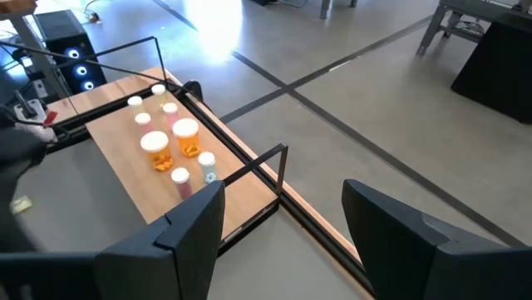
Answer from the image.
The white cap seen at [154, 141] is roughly 45 mm across.
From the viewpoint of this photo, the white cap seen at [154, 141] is 461 mm away.
